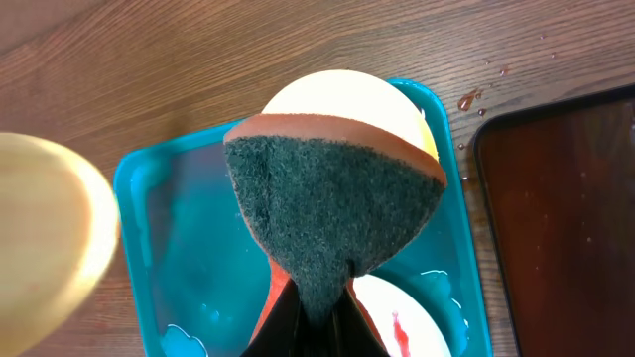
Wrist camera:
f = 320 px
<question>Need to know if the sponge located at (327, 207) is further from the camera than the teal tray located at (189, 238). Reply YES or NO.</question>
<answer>NO</answer>
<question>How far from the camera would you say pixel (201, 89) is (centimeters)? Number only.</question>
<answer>38.6</answer>
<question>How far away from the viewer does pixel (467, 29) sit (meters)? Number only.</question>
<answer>0.287</answer>
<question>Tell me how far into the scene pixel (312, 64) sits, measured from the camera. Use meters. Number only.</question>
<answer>0.338</answer>
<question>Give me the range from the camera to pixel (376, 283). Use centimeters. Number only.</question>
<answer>31.3</answer>
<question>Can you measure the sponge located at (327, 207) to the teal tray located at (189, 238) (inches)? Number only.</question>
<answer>14.5</answer>
